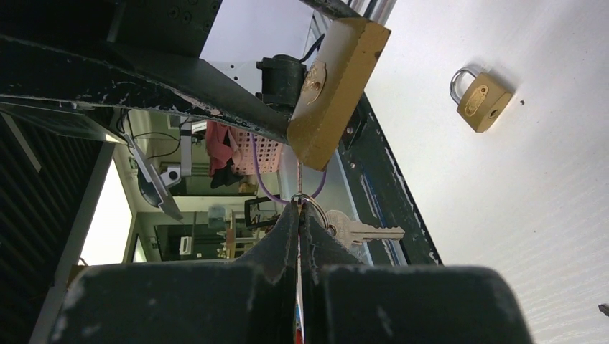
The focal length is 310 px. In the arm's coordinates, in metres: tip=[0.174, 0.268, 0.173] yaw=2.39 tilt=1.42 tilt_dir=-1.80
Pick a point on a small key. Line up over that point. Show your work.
Small key: pixel (356, 232)
Spot straight below the gripper: (552, 209)
Error right in the picture ~ 0.012 m, after correcting for the viewing angle (in raw pixels, the point is left of the landing spot)
Error up in the picture ~ -0.012 m
Picture right, in the arm's axes = (cos(yaw), sin(yaw)) = (cos(2.39), sin(2.39)) = (-0.731, 0.683)
Picture up, in the arm's axes = (-sin(yaw), cos(yaw)) = (-0.683, -0.731)
Move = error right * picture right + error up * picture up = 0.012 * (-0.731, 0.683) + (-0.012) * (-0.683, -0.731) = (-0.001, 0.017) m
Target = tip + move = (0.174, 0.268) + (-0.001, 0.017) = (0.173, 0.285) m
Length of the move = sqrt((-0.001)**2 + 0.017**2) = 0.017 m
Lined up before moving (within 0.02 m)? 0.017 < 0.02, so yes
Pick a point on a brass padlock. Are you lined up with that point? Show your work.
Brass padlock: pixel (482, 102)
Spot straight below the gripper: (552, 209)
Error right in the picture ~ -0.035 m
Error up in the picture ~ 0.083 m
Picture right, in the arm's axes = (cos(yaw), sin(yaw)) = (cos(2.39), sin(2.39)) = (-0.731, 0.683)
Picture up, in the arm's axes = (-sin(yaw), cos(yaw)) = (-0.683, -0.731)
Move = error right * picture right + error up * picture up = -0.035 * (-0.731, 0.683) + 0.083 * (-0.683, -0.731) = (-0.031, -0.085) m
Target = tip + move = (0.174, 0.268) + (-0.031, -0.085) = (0.143, 0.183) m
Length of the move = sqrt((-0.031)**2 + (-0.085)**2) = 0.090 m
Lined up (within 0.02 m)? 0.090 >= 0.02, so no
